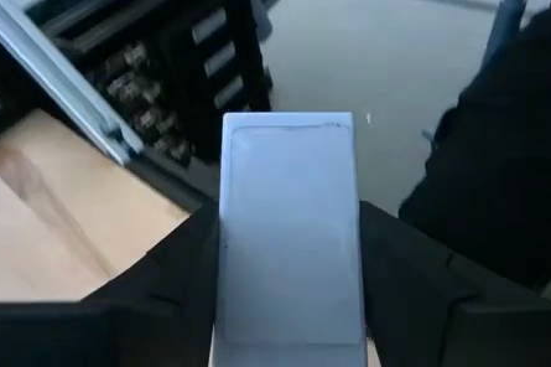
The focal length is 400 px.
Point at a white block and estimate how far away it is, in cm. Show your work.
Pixel: (289, 306)
Edge pixels: (221, 239), (358, 239)
Apparent size = 358 − 221 = 137 px
True size ≈ 3.0 cm
Distance = focal length × true size / apparent size = 400 × 3.0 / 137 = 8.8 cm
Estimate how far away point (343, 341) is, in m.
0.08
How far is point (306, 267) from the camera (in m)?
0.09
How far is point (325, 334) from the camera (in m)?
0.08
